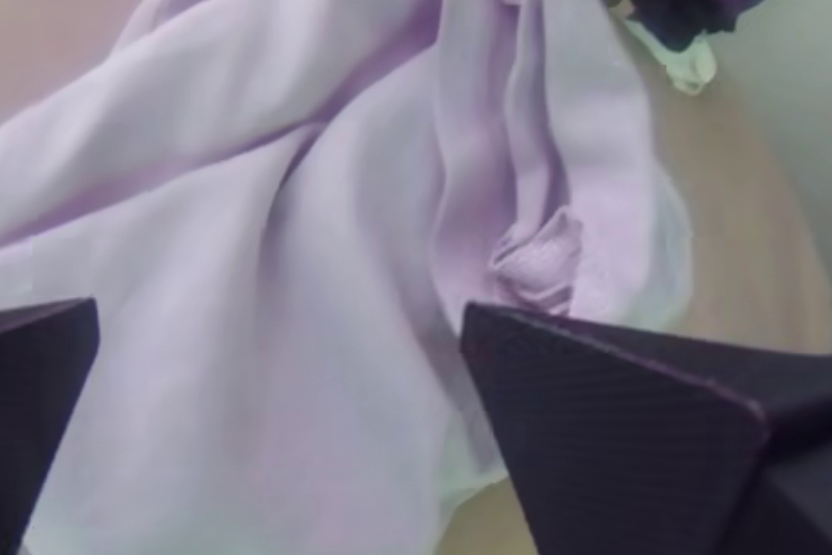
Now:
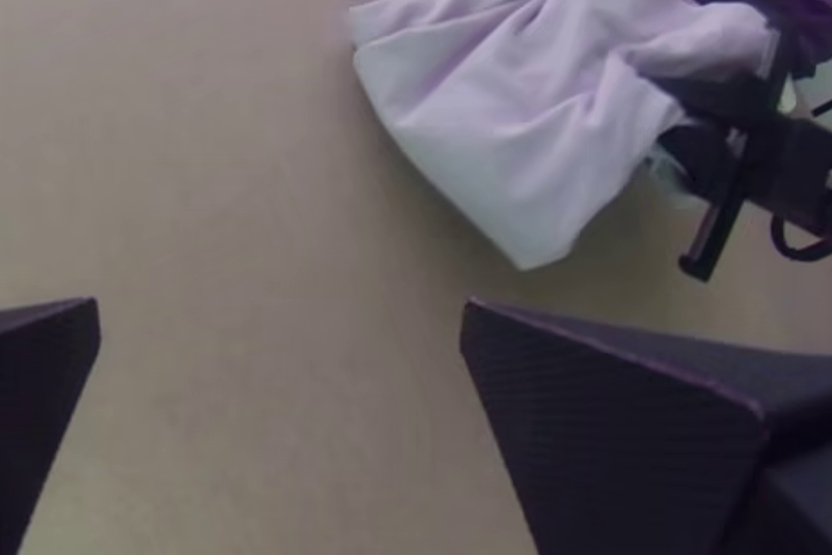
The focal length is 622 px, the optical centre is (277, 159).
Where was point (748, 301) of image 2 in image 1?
hidden
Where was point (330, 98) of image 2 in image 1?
out of view
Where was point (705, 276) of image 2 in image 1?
hidden
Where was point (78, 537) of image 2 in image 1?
out of view
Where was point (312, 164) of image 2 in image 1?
out of view
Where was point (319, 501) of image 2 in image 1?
out of view
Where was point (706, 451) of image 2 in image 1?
on the gripper
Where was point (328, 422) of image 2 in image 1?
out of view
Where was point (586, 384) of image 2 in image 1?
on the gripper
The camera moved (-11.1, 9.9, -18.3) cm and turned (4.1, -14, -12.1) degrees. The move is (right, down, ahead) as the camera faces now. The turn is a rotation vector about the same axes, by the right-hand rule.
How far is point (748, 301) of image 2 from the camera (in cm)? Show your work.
Match in image 1: hidden, so can't triangulate
Depth ≈ 41.3 cm
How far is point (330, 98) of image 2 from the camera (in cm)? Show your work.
Match in image 1: out of view, so can't triangulate
Depth ≈ 36.0 cm
